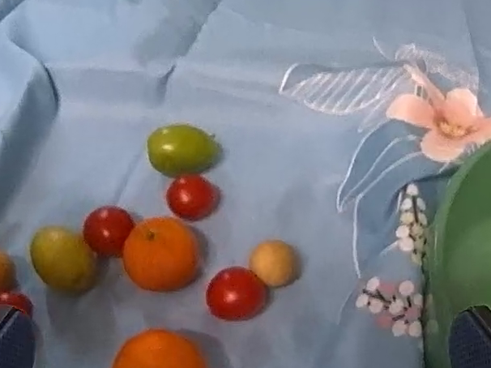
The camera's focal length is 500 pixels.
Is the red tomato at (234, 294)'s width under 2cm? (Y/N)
N

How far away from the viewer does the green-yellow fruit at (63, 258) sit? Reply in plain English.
I'd estimate 25.7cm.

